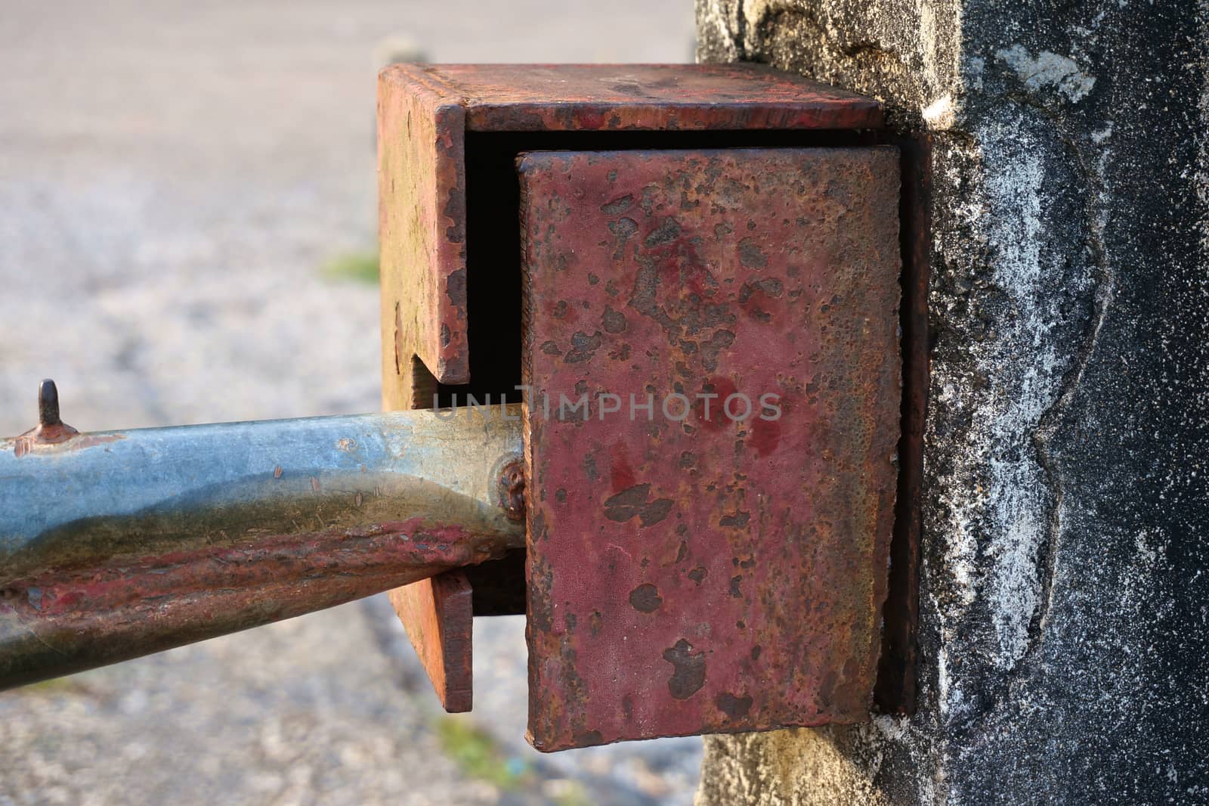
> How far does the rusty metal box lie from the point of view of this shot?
54.7 cm
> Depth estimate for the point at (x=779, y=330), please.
55.2 cm
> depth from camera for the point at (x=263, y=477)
53.5 cm
